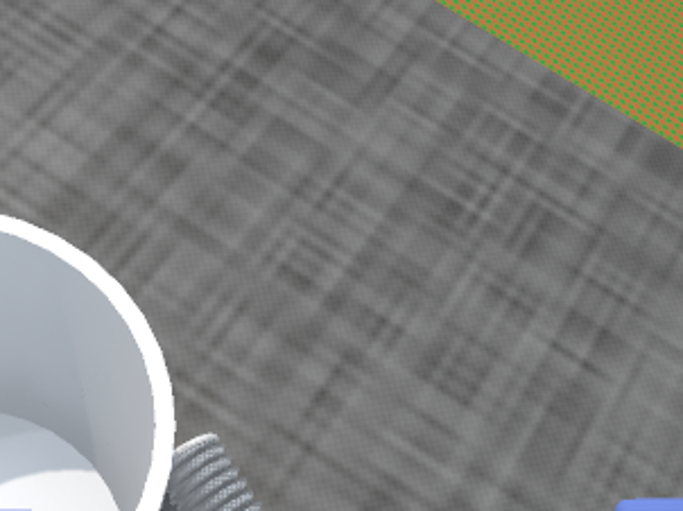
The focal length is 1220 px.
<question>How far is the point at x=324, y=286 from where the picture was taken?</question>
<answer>30.4 centimetres</answer>
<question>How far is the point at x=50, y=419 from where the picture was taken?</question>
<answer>26.1 centimetres</answer>
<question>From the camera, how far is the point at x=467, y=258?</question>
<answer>31.7 centimetres</answer>
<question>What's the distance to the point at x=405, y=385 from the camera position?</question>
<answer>29.5 centimetres</answer>
